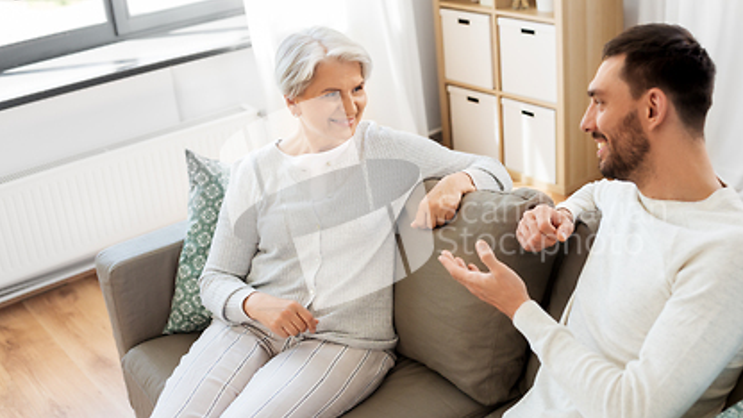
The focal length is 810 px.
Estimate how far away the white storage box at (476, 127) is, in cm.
383.4
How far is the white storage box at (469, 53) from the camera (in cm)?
369.9
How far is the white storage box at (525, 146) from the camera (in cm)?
358.4
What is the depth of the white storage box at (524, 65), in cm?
344.3
